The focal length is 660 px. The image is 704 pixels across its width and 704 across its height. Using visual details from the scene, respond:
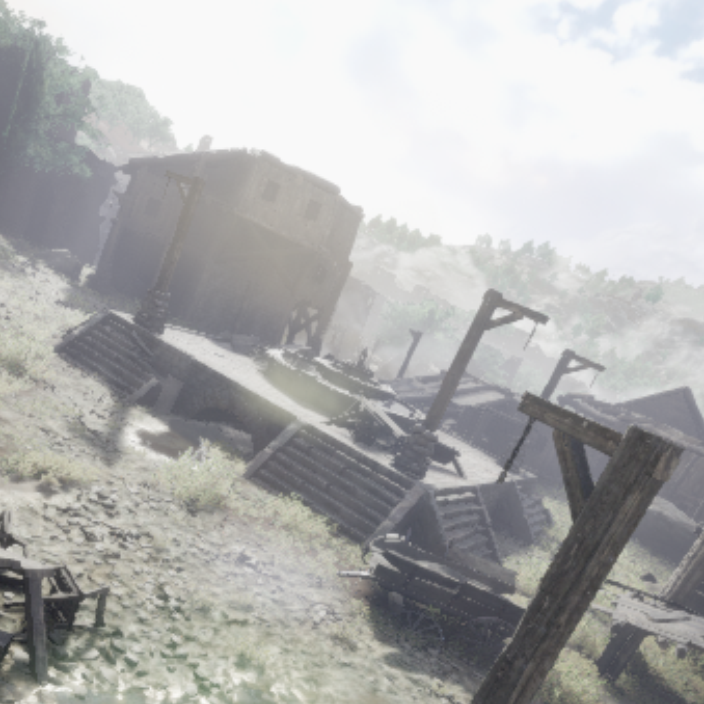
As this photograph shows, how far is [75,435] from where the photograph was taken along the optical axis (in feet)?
44.4

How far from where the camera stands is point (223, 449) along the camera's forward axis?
1690cm

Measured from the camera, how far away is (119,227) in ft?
115

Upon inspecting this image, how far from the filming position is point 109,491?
11617 mm

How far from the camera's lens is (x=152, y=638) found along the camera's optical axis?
780 cm

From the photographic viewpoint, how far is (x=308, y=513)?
14912mm

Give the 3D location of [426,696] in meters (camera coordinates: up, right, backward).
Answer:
(-5.18, 1.13, -9.40)

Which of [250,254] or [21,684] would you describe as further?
[250,254]

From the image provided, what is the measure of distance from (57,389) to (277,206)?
2065 cm

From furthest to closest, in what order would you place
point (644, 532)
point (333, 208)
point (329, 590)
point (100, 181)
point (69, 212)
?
point (100, 181) → point (69, 212) → point (333, 208) → point (644, 532) → point (329, 590)

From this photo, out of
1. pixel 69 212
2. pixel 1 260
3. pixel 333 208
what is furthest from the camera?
pixel 69 212

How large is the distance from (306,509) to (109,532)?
5883 millimetres

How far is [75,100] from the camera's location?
38.9m

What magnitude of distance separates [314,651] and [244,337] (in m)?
17.0

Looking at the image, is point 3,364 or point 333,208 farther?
point 333,208

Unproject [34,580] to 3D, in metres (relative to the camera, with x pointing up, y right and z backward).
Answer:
(-2.51, -3.53, -6.73)

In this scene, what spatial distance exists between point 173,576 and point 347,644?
295 cm

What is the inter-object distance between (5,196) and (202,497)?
3891cm

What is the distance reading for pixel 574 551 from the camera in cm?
510

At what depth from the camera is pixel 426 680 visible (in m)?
9.85

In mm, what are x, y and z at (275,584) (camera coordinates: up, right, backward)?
(-4003, -1334, -10852)

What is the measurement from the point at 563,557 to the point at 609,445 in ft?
3.07

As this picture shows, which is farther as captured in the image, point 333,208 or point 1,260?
point 333,208
